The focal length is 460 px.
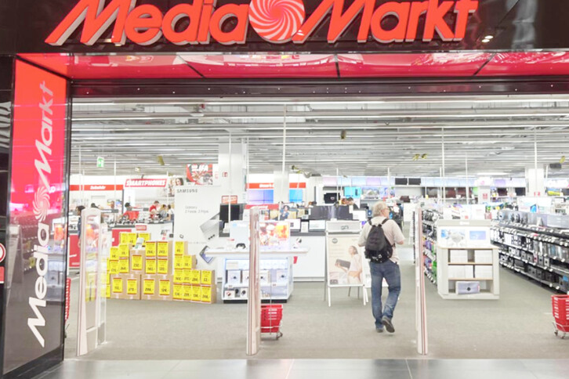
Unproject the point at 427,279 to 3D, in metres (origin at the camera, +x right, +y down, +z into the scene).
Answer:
(3.22, 2.03, 10.09)

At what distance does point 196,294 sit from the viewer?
8040 mm

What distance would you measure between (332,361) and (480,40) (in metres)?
3.36

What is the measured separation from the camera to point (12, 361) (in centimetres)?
420

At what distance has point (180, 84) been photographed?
4.97m

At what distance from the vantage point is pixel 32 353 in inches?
176

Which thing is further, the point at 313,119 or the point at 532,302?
the point at 313,119

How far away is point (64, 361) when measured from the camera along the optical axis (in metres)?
4.97

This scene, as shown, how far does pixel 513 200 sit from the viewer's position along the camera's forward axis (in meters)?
20.8

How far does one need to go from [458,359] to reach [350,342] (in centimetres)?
130

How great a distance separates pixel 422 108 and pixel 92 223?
7.17 meters

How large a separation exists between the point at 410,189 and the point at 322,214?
90.6 feet

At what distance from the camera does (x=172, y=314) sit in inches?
283

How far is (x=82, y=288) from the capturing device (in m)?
5.30

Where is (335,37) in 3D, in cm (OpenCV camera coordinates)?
(42, -124, 369)

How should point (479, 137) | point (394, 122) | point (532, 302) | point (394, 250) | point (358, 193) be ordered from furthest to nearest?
point (358, 193), point (479, 137), point (394, 122), point (532, 302), point (394, 250)

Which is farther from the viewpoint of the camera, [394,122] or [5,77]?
[394,122]

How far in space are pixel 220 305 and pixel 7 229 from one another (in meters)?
4.21

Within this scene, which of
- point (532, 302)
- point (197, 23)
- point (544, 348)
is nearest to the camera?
point (197, 23)

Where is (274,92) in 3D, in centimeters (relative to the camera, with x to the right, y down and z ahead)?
(-10, -105, 496)

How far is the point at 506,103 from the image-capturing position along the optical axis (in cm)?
1006

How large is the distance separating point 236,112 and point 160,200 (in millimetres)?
14039

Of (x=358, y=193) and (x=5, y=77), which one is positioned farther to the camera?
(x=358, y=193)
